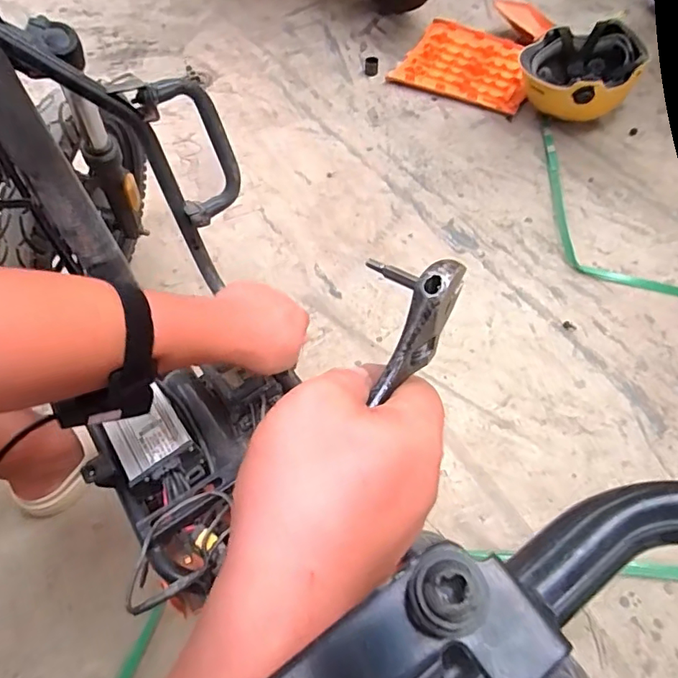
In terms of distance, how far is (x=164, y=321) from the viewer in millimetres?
373

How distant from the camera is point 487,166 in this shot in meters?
1.129

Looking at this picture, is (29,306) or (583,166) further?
(583,166)

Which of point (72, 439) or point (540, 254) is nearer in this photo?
point (72, 439)

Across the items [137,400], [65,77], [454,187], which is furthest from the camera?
[454,187]

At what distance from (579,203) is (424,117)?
0.422 meters

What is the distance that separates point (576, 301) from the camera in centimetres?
92.4

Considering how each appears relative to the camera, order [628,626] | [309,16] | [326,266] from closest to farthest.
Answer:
[628,626]
[326,266]
[309,16]

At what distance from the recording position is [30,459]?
648 mm

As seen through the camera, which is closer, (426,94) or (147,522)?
(147,522)

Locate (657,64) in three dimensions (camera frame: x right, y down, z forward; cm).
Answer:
(79.2, -68.1, 126.9)

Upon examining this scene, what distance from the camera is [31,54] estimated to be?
0.436 m

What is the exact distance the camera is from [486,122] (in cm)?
120.4

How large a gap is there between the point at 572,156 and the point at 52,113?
3.289 ft

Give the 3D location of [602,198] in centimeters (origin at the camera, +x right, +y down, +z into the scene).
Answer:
(55.1, -29.3, 106.5)

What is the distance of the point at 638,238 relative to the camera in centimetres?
100.6

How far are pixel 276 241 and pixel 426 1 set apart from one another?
3.063 feet

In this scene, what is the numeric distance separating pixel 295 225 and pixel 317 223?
47 millimetres

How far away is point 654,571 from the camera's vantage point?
70.6 centimetres

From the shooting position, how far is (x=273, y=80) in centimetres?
131.3

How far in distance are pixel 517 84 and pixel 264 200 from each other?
693 mm

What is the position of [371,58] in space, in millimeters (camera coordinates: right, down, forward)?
(84, -725, 1318)

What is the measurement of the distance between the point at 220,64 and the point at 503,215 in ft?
2.820
